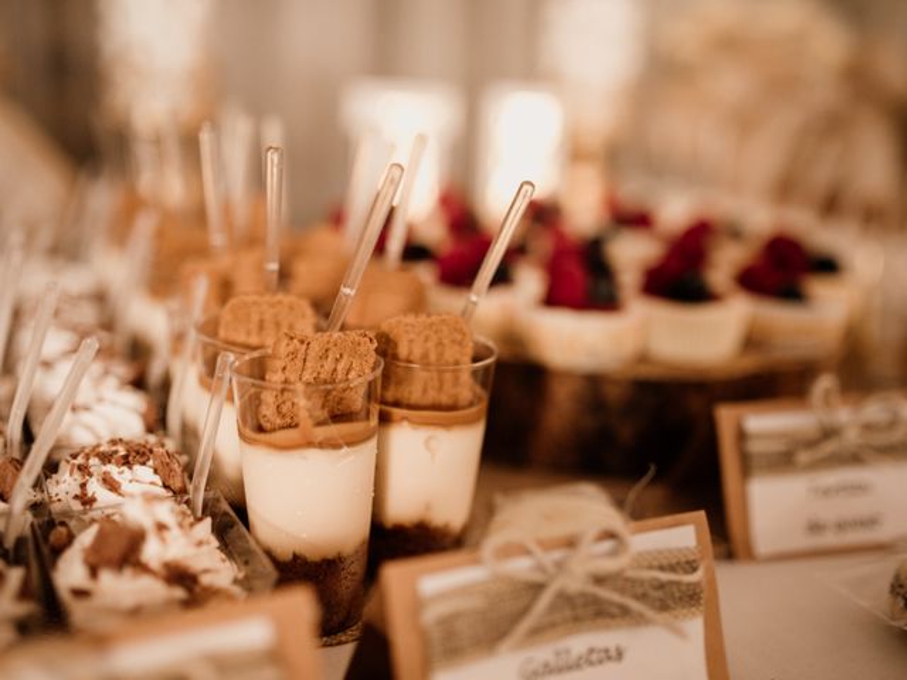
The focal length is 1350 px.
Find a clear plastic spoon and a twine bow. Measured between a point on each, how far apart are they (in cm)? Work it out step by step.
Clear plastic spoon: pixel (30, 370), depth ≈ 42.7 cm
Twine bow: pixel (574, 564), depth ≈ 38.7 cm
Difference in the image plane ≈ 17.8 cm
Depth difference = 42.7 − 38.7 = 4.0 cm
Distance = √(difference in the image plane² + depth difference²) = √(17.8² + 4.0²) = 18.2 cm
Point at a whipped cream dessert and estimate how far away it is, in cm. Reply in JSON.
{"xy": [313, 462], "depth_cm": 40.7}
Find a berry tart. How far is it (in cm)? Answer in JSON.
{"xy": [690, 308], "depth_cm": 62.4}
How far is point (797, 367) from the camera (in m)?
0.617
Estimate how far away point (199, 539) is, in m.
0.397
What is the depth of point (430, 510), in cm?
45.8
